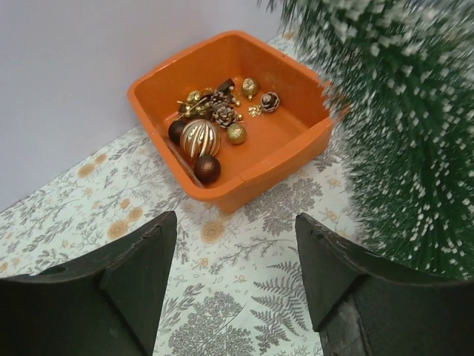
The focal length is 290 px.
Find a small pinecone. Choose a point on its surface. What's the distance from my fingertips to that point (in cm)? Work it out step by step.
Where the fingertips would meet: at (234, 218), depth ~ 14.9 cm
Small pinecone: at (270, 100), depth ~ 56.9 cm
Ahead = object depth - fingertip depth = 56.9 - 14.9 = 42.0 cm
Right of the fingertips ~ 6.6 cm
Down from the fingertips ~ -17.7 cm
Total distance = sqrt(ahead**2 + right**2 + down**2) = sqrt(42.0**2 + 6.6**2 + (-17.7)**2) = 46.1 cm
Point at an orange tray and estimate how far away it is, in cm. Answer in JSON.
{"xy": [238, 58], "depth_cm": 65.1}
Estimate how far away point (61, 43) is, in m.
0.51
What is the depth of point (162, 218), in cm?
13.1
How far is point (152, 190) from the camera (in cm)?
55.8
